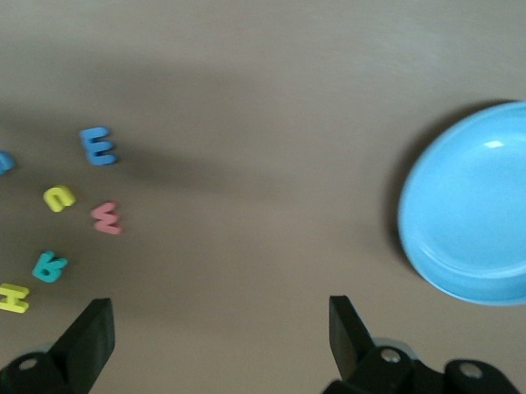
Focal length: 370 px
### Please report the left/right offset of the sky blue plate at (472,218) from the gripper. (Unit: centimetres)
23.2 centimetres right

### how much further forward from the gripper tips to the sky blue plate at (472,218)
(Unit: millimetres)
187 millimetres

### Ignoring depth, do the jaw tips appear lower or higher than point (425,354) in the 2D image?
higher

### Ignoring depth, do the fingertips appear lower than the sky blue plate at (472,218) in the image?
yes

